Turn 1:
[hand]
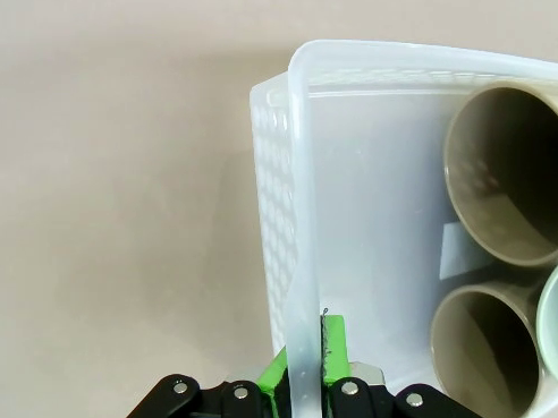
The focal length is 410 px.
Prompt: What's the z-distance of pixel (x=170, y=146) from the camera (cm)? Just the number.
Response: 18.7

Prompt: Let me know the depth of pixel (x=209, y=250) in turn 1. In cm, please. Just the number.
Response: 20.6

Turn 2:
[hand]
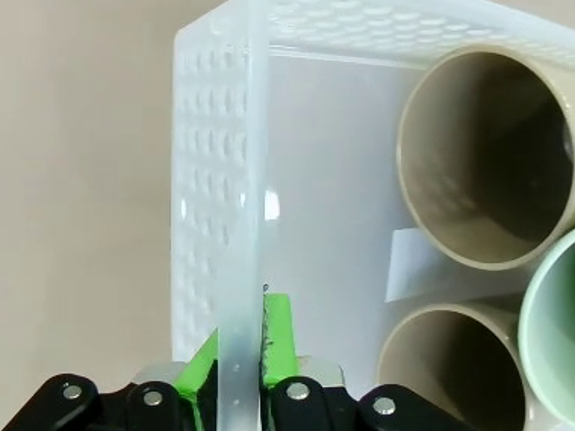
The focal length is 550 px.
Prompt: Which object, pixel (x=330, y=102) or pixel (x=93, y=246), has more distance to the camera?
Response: pixel (x=93, y=246)

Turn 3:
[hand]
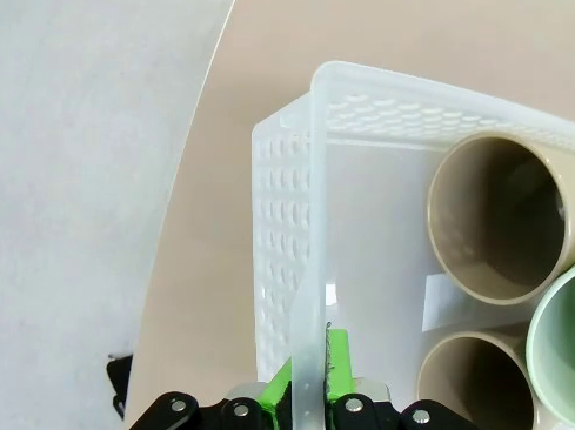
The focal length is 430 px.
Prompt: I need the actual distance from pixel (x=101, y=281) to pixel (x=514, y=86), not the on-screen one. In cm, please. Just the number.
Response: 122.2

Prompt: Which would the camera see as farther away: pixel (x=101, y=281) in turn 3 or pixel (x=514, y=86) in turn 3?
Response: pixel (x=101, y=281) in turn 3

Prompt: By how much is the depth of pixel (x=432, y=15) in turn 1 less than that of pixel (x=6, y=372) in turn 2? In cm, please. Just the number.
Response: 11.9

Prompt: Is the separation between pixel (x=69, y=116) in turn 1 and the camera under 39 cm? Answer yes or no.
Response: Yes.

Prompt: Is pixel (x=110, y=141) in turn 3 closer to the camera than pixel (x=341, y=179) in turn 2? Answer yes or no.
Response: No.

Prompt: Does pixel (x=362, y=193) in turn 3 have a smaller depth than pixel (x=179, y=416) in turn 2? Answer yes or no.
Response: No.

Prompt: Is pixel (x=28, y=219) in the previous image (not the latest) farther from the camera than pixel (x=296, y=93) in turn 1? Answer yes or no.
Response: Yes.

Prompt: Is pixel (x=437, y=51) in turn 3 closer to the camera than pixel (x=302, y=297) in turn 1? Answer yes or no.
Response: No.

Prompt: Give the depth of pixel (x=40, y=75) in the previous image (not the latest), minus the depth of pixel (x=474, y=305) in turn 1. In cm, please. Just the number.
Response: 5.8

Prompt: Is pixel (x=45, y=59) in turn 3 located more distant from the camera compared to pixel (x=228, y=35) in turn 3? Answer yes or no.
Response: Yes.

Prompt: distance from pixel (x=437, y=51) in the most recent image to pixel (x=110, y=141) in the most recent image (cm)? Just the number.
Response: 108.5

